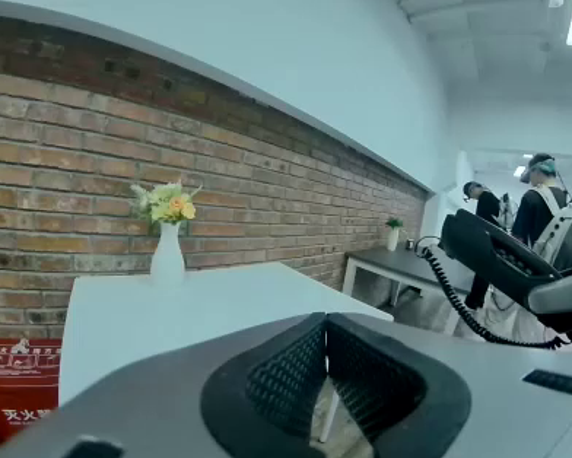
> Looking at this photo, what's the depth of the spot at (453, 61) in meters?
around 1.73 m
> How much further from the camera does the spot at (418, 207) appear to be than the spot at (286, 101) in meters?
around 1.57 m
> Report the depth value at the spot at (361, 5). Report lengths in meters.
around 0.82 m
> What's the distance to the spot at (272, 171) from the camera position in meters?
around 0.92 m
> Distance, the spot at (453, 61) to the spot at (272, 171) in meters?
around 2.79 m
> i need the depth for the spot at (374, 282)
Report lengths in meters.
around 1.79 m
